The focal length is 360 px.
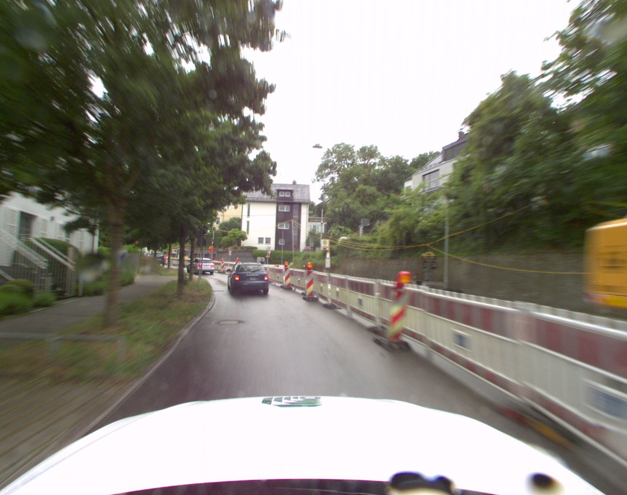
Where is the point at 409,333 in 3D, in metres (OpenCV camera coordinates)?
(1.69, 1.52, 6.51)

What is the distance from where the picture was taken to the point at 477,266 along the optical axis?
17.4 m

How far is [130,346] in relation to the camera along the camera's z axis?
5021 millimetres

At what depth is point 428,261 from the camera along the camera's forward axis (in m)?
18.4

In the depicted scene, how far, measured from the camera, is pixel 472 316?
4.45 metres

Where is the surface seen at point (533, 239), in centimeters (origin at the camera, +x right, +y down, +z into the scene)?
(862, -29, 1500)

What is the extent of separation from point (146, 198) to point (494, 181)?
1178 cm

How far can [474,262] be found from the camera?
696 inches

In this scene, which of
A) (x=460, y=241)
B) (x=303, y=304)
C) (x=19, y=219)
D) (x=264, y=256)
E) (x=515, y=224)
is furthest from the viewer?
(x=264, y=256)

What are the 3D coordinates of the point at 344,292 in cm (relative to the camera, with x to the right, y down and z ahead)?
(86, 126, 1032)

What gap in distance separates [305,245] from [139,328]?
1981 inches

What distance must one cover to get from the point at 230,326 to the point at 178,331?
1331mm

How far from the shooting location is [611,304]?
480 centimetres

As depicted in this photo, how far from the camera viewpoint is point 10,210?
41.7 ft

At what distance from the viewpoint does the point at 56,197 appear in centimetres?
743

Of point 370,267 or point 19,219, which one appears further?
point 370,267

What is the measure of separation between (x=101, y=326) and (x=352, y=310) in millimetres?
6057

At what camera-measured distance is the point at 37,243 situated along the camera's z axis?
11642 millimetres

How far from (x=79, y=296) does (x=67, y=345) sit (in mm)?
8484

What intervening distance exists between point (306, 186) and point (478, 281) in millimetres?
46484

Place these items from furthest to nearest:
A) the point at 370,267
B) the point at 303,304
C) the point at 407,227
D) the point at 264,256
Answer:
the point at 264,256 > the point at 370,267 > the point at 407,227 > the point at 303,304

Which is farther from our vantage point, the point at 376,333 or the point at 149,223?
the point at 149,223

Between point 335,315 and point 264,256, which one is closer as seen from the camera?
point 335,315
